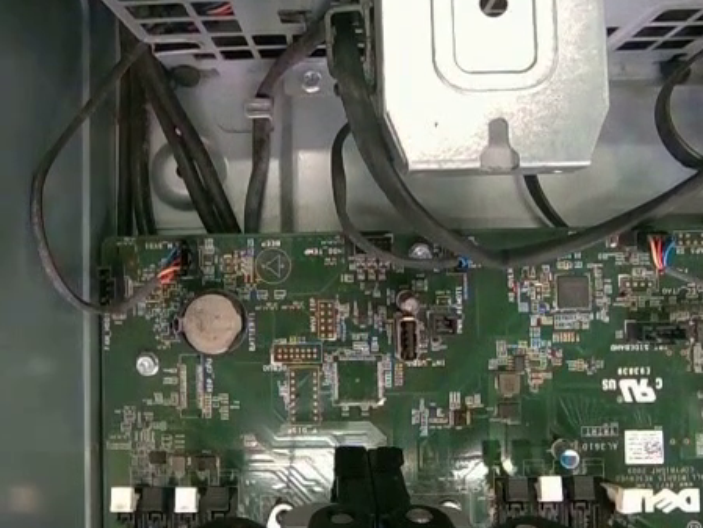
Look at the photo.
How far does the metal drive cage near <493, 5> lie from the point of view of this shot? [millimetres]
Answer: approx. 133 mm
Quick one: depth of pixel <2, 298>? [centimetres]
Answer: approx. 15.7 cm
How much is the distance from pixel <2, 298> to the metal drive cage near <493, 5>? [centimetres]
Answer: approx. 13.9 cm
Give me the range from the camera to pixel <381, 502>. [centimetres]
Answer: approx. 12.5 cm
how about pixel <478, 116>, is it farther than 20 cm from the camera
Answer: no
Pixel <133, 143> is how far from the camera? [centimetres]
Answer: approx. 22.6 cm
